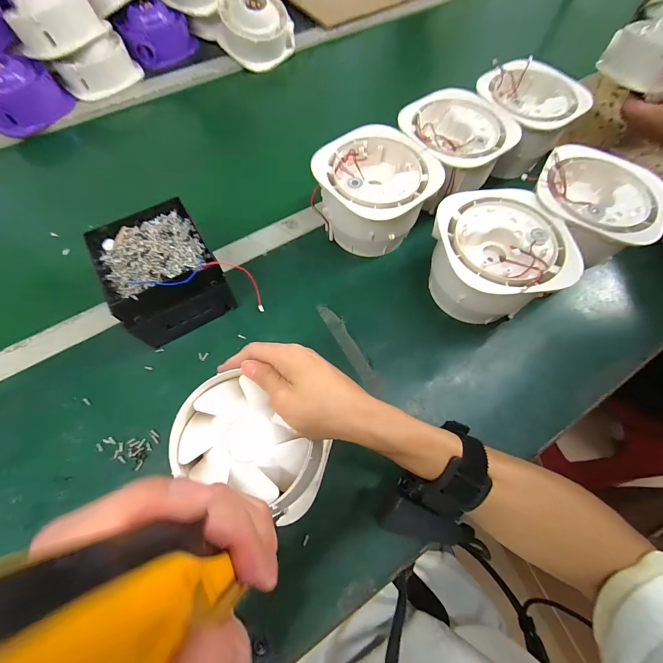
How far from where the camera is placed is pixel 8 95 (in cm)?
51.5

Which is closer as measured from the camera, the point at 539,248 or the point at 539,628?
the point at 539,248

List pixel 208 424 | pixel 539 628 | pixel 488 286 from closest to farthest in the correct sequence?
1. pixel 208 424
2. pixel 488 286
3. pixel 539 628

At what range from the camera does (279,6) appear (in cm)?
62.6

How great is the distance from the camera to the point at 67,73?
0.562m

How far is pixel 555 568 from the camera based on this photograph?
0.235 m

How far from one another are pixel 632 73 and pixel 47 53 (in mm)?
959

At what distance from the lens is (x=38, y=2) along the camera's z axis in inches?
19.26

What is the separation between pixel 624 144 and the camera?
589mm

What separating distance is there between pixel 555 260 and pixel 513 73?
0.350 m

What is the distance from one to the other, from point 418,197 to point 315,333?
201 mm

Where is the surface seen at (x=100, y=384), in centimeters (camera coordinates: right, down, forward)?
(-26.4, 6.0, 36.0)

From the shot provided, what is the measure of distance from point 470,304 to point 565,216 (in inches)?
5.85

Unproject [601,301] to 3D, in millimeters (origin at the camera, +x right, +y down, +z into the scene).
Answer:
(363, -41, 423)

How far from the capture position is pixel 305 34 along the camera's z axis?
2.291ft

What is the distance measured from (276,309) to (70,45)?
0.604 meters

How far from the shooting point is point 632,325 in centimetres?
39.4

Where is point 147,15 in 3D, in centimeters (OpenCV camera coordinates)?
(-35.3, -60.7, 60.4)

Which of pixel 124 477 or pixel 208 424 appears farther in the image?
pixel 124 477

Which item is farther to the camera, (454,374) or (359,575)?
(454,374)

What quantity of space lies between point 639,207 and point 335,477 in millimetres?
476

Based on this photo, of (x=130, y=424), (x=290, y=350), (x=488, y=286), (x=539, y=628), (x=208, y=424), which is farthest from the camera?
(x=539, y=628)

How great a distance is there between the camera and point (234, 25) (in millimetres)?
616
